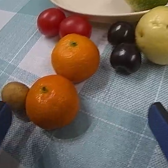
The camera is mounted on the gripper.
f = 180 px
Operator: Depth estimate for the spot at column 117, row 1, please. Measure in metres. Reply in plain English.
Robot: The estimated depth of the spot at column 117, row 1 from the camera is 0.201 m.
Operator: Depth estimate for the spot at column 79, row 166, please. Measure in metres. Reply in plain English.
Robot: The estimated depth of the spot at column 79, row 166 from the camera is 0.122 m.
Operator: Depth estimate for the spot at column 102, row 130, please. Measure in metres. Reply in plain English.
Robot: The estimated depth of the spot at column 102, row 130 from the camera is 0.133 m.
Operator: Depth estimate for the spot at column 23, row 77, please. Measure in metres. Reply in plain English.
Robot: The estimated depth of the spot at column 23, row 77 from the camera is 0.173 m.
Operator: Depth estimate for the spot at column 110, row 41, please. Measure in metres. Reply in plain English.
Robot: The estimated depth of the spot at column 110, row 41 from the camera is 0.157 m.
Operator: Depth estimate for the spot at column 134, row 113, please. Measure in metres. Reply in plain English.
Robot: The estimated depth of the spot at column 134, row 113 from the camera is 0.134 m.
